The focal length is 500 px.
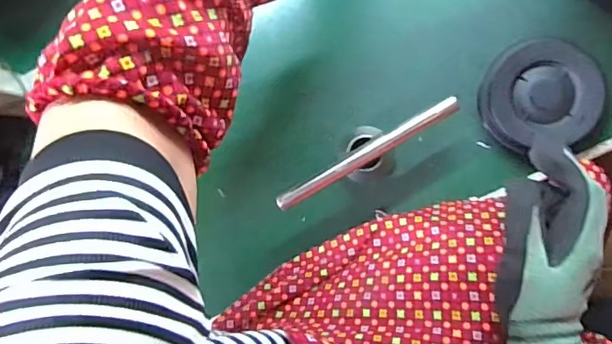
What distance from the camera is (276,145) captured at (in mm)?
578

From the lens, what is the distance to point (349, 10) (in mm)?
591

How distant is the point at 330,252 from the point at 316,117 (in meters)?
0.15

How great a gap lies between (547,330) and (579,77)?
0.28m

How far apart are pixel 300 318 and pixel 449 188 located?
0.22 metres

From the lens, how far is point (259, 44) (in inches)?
23.21

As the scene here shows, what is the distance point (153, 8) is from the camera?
310 mm

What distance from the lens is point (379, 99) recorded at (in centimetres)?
56.7

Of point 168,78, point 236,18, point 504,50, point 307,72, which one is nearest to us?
point 168,78

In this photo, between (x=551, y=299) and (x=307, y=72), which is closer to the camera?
(x=551, y=299)

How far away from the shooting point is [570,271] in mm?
346

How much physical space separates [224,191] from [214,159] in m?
0.04

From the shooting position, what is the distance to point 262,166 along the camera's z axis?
0.58 metres

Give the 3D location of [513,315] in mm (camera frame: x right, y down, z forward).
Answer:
(149, 103, 357)

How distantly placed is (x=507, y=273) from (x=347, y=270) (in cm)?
17.8

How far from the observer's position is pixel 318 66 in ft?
1.93

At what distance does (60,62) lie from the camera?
291 millimetres

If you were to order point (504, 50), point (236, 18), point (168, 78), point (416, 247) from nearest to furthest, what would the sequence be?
point (168, 78), point (236, 18), point (416, 247), point (504, 50)

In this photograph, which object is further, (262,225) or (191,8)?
(262,225)

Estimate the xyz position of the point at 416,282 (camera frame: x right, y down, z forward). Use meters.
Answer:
(0.099, 0.098, 0.443)

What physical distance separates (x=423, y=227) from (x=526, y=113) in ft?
0.55

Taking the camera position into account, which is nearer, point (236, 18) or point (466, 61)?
point (236, 18)

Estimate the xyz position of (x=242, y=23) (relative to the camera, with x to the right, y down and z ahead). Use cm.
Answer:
(-4.7, -10.9, 36.6)
